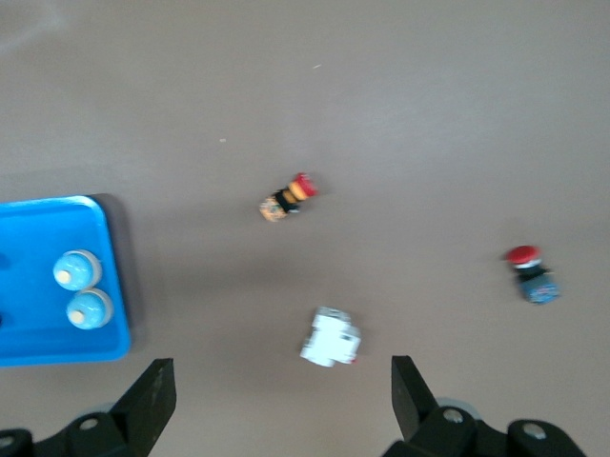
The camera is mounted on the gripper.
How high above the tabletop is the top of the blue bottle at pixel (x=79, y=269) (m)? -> Roughly 0.042 m.
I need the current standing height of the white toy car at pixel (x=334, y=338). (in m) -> Roughly 0.036 m.
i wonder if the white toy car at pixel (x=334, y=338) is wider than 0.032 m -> Yes.
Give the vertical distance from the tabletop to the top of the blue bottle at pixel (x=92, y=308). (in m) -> Roughly 0.044 m.
